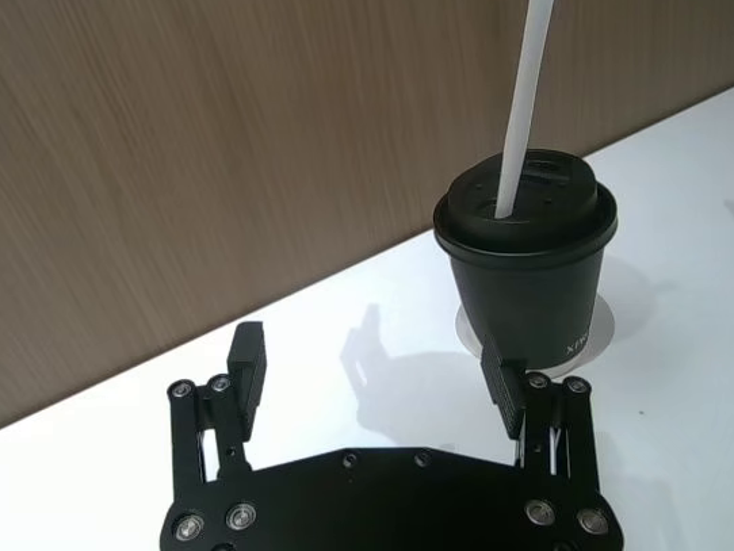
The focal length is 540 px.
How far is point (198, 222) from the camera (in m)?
0.367
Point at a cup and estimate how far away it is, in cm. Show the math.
Pixel: (526, 267)
Endpoints: (434, 230), (598, 274)
Apparent span = √((598 - 434)² + (274 - 230)²) = 170 px
True span ≈ 8.2 cm
Distance = focal length × true span / apparent span = 540 × 8.2 / 170 = 26.0 cm
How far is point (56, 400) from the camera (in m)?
0.372
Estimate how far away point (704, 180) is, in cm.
44.4
